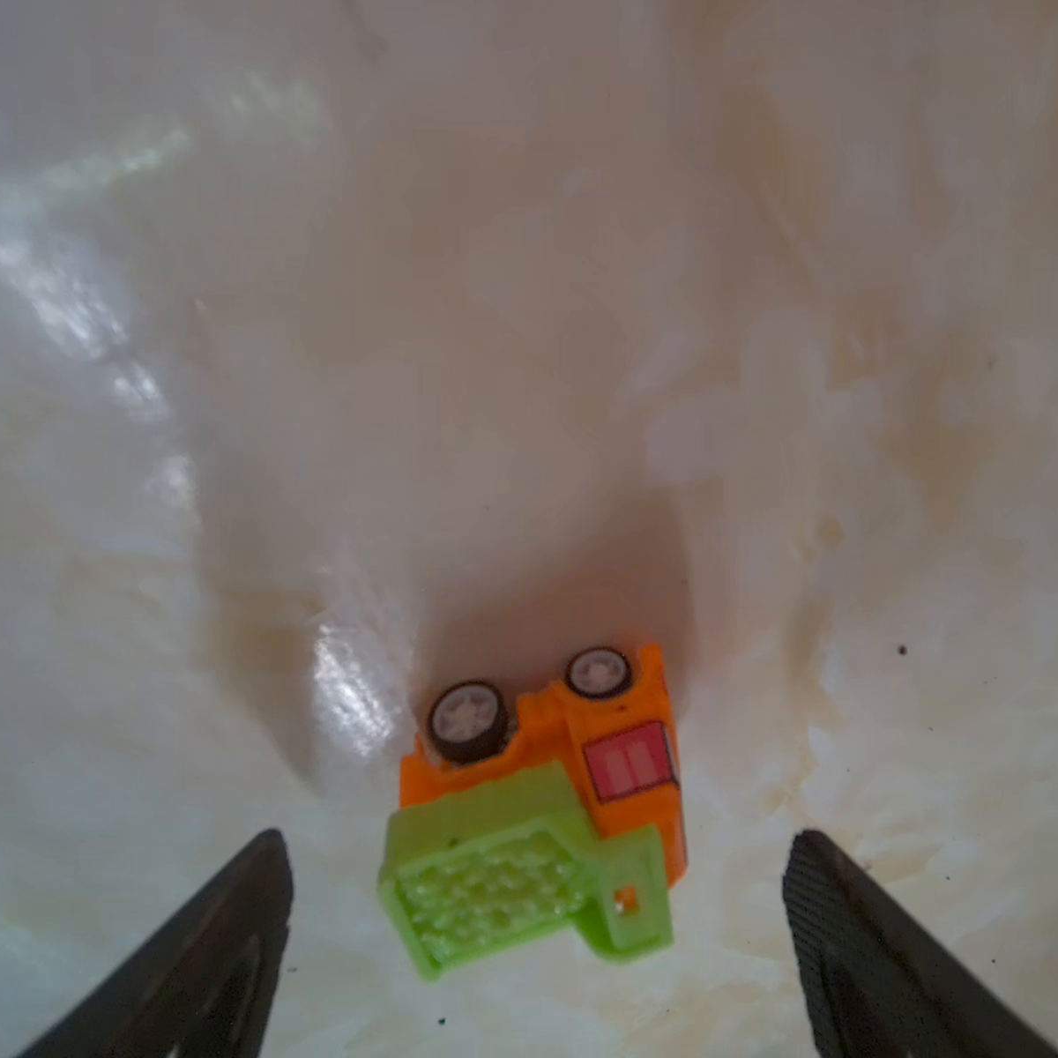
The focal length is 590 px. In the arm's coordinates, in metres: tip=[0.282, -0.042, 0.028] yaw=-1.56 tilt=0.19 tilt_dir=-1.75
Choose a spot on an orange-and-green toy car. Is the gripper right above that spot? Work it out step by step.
Orange-and-green toy car: pixel (532, 843)
Spot straight below the gripper: (535, 858)
Gap right in the picture ≈ -0.002 m
Gap up in the picture ≈ 0.012 m
Picture right, in the arm's axes = (cos(yaw), sin(yaw)) = (cos(-1.56), sin(-1.56)) = (0.011, -1.000)
Picture up, in the arm's axes = (-sin(yaw), cos(yaw)) = (1.000, 0.011)
Move = gap right * picture right + gap up * picture up = -0.002 * (0.011, -1.000) + 0.012 * (1.000, 0.011) = (0.012, 0.002) m
New position = tip + move = (0.282, -0.042) + (0.012, 0.002) = (0.294, -0.040) m
Distance to move = sqrt(0.012^2 + 0.002^2) = 0.012 m
Lined up (within 0.02 m)? 0.012 < 0.02, so yes
